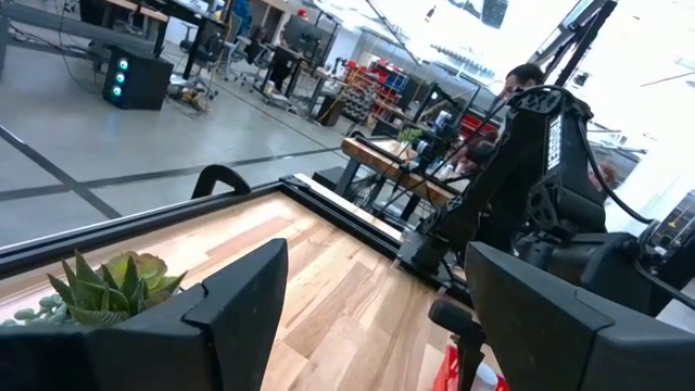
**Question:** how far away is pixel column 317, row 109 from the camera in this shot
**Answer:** 5.2 m

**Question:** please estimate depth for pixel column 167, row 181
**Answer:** 2.4 m

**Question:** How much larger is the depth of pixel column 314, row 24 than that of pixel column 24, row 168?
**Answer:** 3.0 m

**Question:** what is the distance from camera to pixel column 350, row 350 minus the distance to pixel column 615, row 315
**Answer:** 0.4 m

